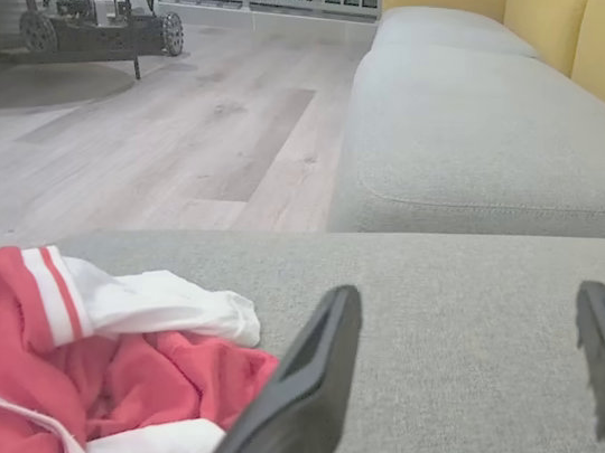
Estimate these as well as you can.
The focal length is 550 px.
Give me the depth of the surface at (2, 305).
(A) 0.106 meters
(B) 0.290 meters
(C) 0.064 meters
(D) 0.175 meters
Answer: (B) 0.290 meters
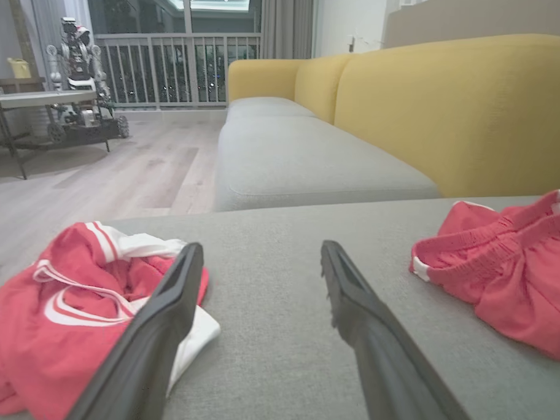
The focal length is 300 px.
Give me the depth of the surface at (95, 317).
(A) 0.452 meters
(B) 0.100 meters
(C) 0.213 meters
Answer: (C) 0.213 meters
